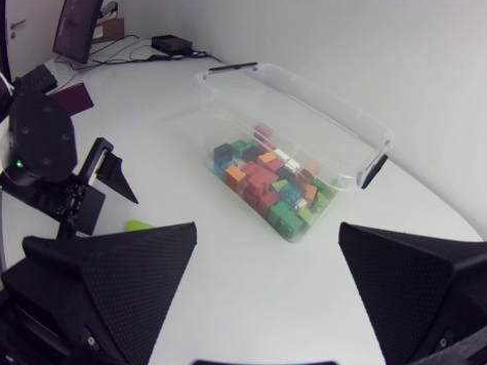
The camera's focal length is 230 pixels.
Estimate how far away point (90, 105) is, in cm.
51.2
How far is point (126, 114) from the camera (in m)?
0.511
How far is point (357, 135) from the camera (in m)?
0.363
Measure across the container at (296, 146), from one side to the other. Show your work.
Real span: about 23.6 cm
Edge pixels: (230, 187), (319, 87)
Span in pixels = sqrt((319 - 230)^2 + (187 - 87)^2) = 134 px
